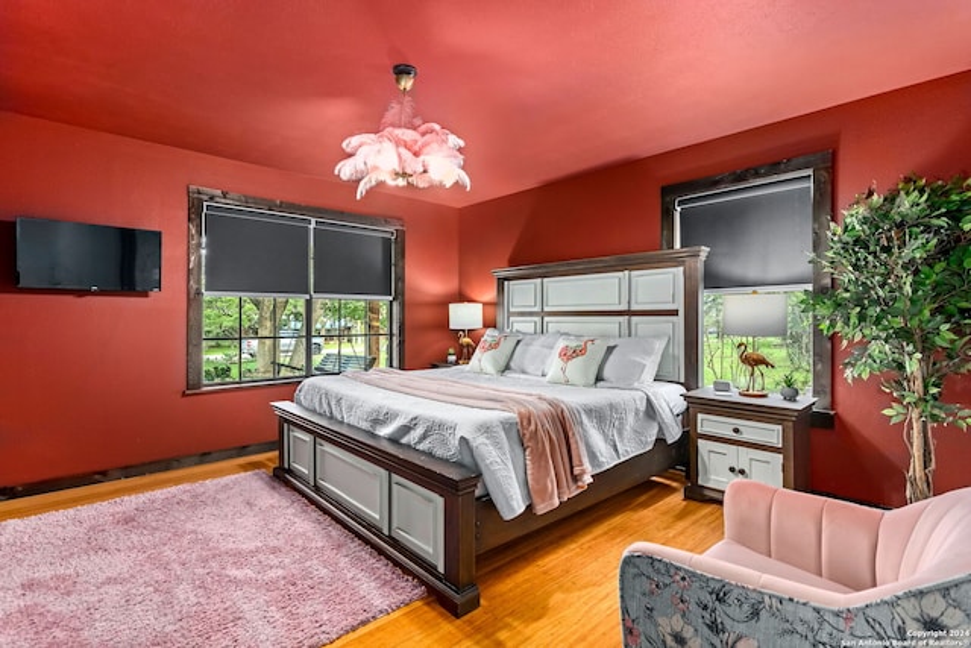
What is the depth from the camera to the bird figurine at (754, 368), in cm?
327.1
